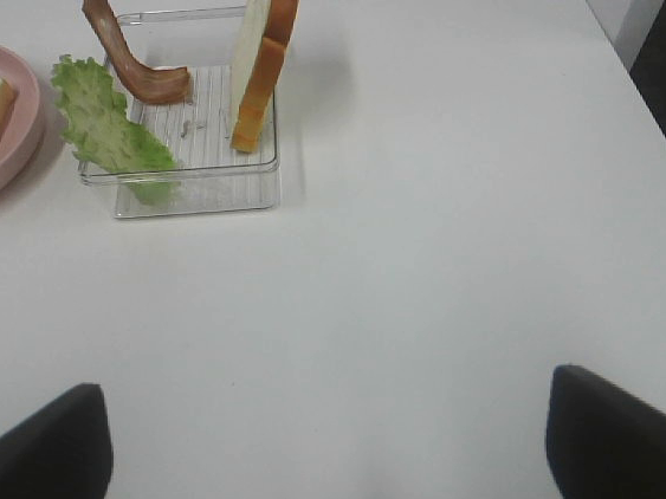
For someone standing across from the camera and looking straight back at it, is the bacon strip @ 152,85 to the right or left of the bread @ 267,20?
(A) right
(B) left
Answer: A
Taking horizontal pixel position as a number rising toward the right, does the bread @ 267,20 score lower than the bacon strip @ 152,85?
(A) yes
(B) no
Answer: B
